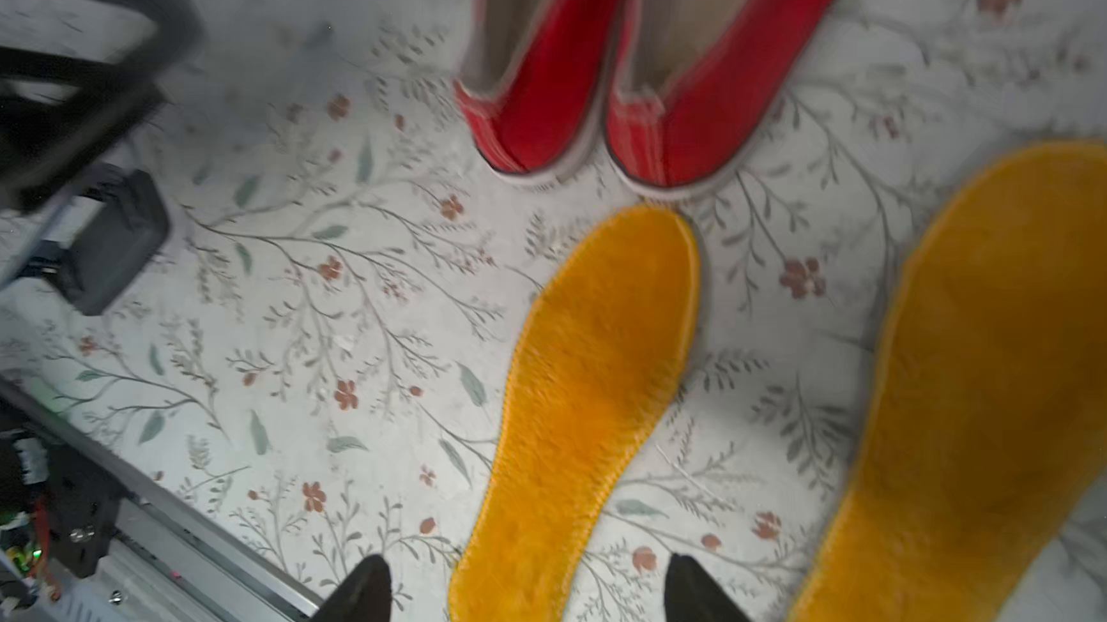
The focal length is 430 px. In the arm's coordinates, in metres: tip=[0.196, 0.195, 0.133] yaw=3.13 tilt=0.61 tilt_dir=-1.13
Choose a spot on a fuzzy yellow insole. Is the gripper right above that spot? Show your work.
Fuzzy yellow insole: at (605, 341)
Going straight down, the gripper lands at: (606, 471)
Gap right in the image ≈ 0.000 m
Gap up in the image ≈ 0.057 m
Image right, in the arm's axes = (cos(yaw), sin(yaw)) = (cos(3.13), sin(3.13)) = (-1.000, 0.012)
Image up, in the arm's axes = (-sin(yaw), cos(yaw)) = (-0.012, -1.000)
Move = gap right × image right + gap up × image up = 0.000 × (-1.000, 0.012) + 0.057 × (-0.012, -1.000) = (-0.001, -0.057) m
New position = tip + move = (0.196, 0.195) + (-0.001, -0.057) = (0.195, 0.138) m
Distance to move = √((-0.001)² + (-0.057)²) = 0.057 m
Lined up (within 0.02 m)? 0.057 ≥ 0.02, so no
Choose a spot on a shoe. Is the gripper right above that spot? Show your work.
Shoe: at (720, 19)
Going straight down, the gripper lands at: (606, 471)
Gap right in the image ≈ 0.050 m
Gap up in the image ≈ 0.164 m
Image right, in the arm's axes = (cos(yaw), sin(yaw)) = (cos(3.13), sin(3.13)) = (-1.000, 0.012)
Image up, in the arm's axes = (-sin(yaw), cos(yaw)) = (-0.012, -1.000)
Move = gap right × image right + gap up × image up = 0.050 × (-1.000, 0.012) + 0.164 × (-0.012, -1.000) = (-0.052, -0.163) m
New position = tip + move = (0.196, 0.195) + (-0.052, -0.163) = (0.144, 0.032) m
Distance to move = √((-0.052)² + (-0.163)²) = 0.171 m
Lined up (within 0.02 m)? 0.171 ≥ 0.02, so no
